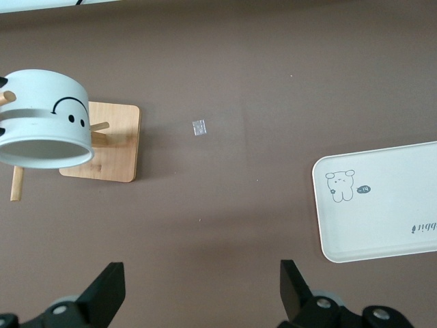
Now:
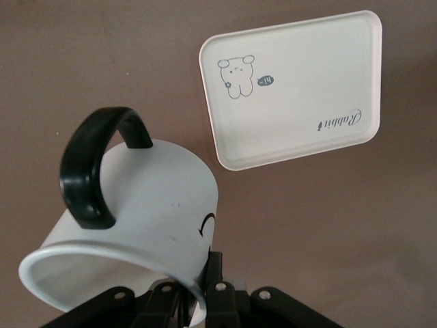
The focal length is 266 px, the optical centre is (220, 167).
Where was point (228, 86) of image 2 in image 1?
[333, 192]
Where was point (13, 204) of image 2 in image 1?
[157, 271]
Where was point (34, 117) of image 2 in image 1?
[187, 206]
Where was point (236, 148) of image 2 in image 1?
[337, 243]
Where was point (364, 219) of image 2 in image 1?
out of view
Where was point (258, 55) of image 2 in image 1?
[358, 170]
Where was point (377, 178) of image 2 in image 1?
out of view
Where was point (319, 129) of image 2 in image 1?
[413, 232]
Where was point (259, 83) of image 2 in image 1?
[358, 191]
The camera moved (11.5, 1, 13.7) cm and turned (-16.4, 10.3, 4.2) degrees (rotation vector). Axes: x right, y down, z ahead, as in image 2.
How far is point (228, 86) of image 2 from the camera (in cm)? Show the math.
Same point in image 1: (333, 192)
Lens distortion: small
Without the rotation = (333, 192) rotated by (16.4, -10.3, -4.2) degrees = (280, 109)
Disparity in x = 280 - 228 = 52 px
Pixels from centre = 280 - 220 = 60 px
Depth = (focal length * move right - pixels from centre * move ahead) / disparity = (266 * 11.5 - 60 * 13.7) / 52 = (3059 - 822) / 52 = 2237 / 52 = 43.0 cm
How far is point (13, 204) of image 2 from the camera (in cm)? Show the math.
Same point in image 1: (157, 271)
Lens distortion: small
Without the rotation = (157, 271) rotated by (16.4, -10.3, -4.2) degrees = (115, 199)
Disparity in x = 115 - 13 = 102 px
Pixels from centre = 115 - 220 = -105 px
Depth = (focal length * move right - pixels from centre * move ahead) / disparity = (266 * 11.5 - (-105) * 13.7) / 102 = (3059 - (-1438.5)) / 102 = 4497.5 / 102 = 44.1 cm
